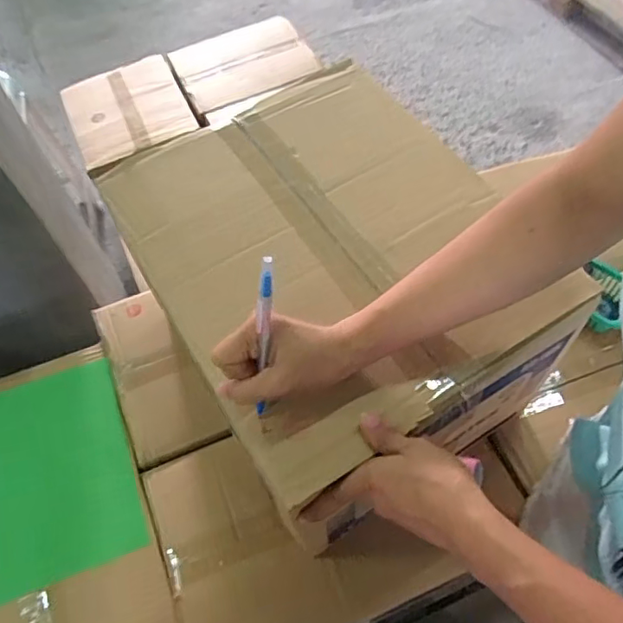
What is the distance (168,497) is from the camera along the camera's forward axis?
73.2 cm

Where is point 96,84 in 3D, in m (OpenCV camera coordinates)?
(-0.711, -0.751, 1.842)

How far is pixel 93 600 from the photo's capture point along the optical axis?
672 mm

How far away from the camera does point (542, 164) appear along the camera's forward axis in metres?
0.970

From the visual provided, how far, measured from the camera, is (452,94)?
2683 millimetres

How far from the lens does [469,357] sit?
18.51 inches

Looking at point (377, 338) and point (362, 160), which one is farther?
point (362, 160)

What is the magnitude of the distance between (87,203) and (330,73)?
185.3 centimetres

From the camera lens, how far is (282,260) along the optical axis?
1.731 ft

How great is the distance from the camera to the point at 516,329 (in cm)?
47.8

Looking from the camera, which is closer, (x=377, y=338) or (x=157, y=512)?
(x=377, y=338)

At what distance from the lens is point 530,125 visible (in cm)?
251.5

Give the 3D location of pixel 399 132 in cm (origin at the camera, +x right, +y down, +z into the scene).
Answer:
(9.6, -19.6, 61.1)

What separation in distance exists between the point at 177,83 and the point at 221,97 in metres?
0.249

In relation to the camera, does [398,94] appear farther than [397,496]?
Yes

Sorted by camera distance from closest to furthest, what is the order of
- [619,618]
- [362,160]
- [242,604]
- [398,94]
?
[619,618]
[362,160]
[242,604]
[398,94]

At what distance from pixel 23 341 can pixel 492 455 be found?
31.73 inches

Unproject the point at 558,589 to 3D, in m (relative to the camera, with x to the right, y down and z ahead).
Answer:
(0.137, 0.154, 0.309)

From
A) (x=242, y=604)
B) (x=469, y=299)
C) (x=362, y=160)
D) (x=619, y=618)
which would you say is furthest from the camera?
(x=242, y=604)

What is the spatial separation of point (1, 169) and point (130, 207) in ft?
0.898

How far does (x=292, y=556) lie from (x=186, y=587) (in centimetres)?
13.1

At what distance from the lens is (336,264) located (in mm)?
528

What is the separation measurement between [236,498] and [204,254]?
1.174 ft
